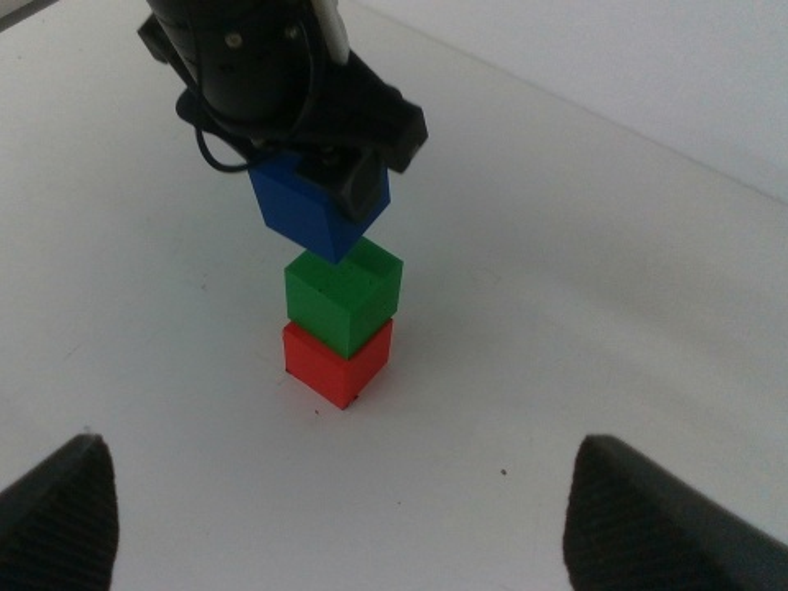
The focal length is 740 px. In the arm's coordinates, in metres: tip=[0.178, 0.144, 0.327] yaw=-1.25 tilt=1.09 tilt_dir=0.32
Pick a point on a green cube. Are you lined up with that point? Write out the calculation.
Green cube: at (343, 296)
Where the gripper would land if it went straight down: below the image
Gap right in the image ~ 0.016 m
Gap up in the image ~ 0.215 m
Image right, in the arm's axes = (cos(yaw), sin(yaw)) = (cos(-1.25), sin(-1.25)) = (0.315, -0.949)
Image up, in the arm's axes = (-sin(yaw), cos(yaw)) = (0.949, 0.315)
Move = gap right * image right + gap up * image up = 0.016 * (0.315, -0.949) + 0.215 * (0.949, 0.315) = (0.209, 0.053) m
New position = tip + move = (0.178, 0.144) + (0.209, 0.053) = (0.387, 0.197) m
Length of the move = sqrt(0.209**2 + 0.053**2) = 0.216 m
Lined up (within 0.02 m)? 0.216 >= 0.02, so no
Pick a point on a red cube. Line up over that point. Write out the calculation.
Red cube: at (337, 376)
Where the gripper would land if it went straight down: below the image
Gap right in the image ~ 0.014 m
Gap up in the image ~ 0.211 m
Image right, in the arm's axes = (cos(yaw), sin(yaw)) = (cos(-1.25), sin(-1.25)) = (0.315, -0.949)
Image up, in the arm's axes = (-sin(yaw), cos(yaw)) = (0.949, 0.315)
Move = gap right * image right + gap up * image up = 0.014 * (0.315, -0.949) + 0.211 * (0.949, 0.315) = (0.205, 0.053) m
New position = tip + move = (0.178, 0.144) + (0.205, 0.053) = (0.383, 0.197) m
Length of the move = sqrt(0.205**2 + 0.053**2) = 0.212 m
Lined up before the move (within 0.02 m)? 0.212 >= 0.02, so no
